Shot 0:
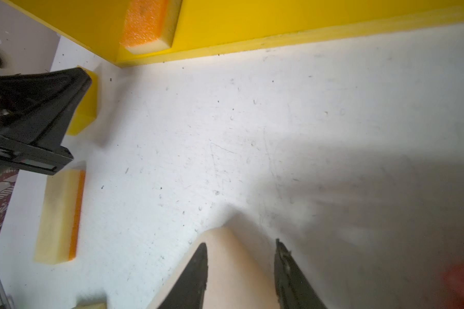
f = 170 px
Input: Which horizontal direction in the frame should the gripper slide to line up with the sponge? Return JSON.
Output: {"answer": "left"}
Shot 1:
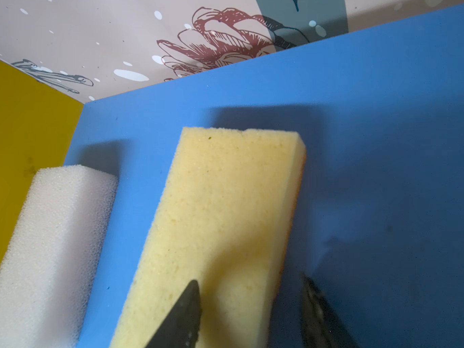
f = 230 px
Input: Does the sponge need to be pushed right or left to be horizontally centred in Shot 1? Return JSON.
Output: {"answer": "right"}
